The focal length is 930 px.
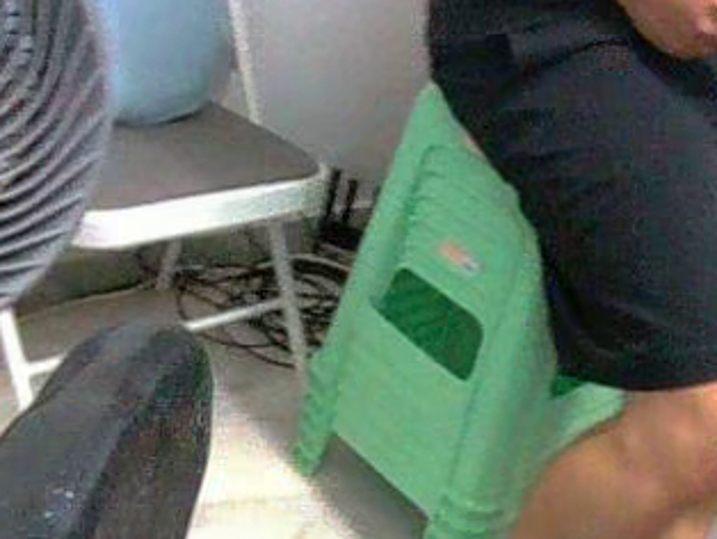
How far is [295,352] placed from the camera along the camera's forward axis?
130.2 centimetres

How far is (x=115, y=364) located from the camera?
0.085 meters

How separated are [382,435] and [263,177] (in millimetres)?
336

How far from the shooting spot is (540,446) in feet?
3.290

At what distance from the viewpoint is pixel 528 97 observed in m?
0.814

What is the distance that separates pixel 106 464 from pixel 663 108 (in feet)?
2.556

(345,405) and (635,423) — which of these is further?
(345,405)

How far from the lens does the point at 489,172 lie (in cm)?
94.6

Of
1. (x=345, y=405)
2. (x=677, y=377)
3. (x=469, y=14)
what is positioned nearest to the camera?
(x=677, y=377)

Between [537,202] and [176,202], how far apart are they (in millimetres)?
416

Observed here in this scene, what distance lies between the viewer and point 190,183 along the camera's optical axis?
1074mm

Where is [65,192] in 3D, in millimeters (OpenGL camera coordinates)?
(-163, 42, -532)

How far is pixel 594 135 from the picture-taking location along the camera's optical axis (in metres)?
0.777

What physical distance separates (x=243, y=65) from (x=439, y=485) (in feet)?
2.094

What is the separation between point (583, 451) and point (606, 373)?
0.235 feet

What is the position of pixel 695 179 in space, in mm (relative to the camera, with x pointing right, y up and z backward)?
(282, 75, -770)

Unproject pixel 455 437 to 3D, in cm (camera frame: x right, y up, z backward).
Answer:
(10.5, -18.5, -100.8)

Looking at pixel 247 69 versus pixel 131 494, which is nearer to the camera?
pixel 131 494

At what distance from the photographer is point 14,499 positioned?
0.066m

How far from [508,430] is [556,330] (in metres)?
0.186

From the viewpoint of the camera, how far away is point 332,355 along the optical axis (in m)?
1.149

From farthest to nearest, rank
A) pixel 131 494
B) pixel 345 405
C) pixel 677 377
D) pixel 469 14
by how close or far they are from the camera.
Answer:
pixel 345 405 > pixel 469 14 > pixel 677 377 > pixel 131 494
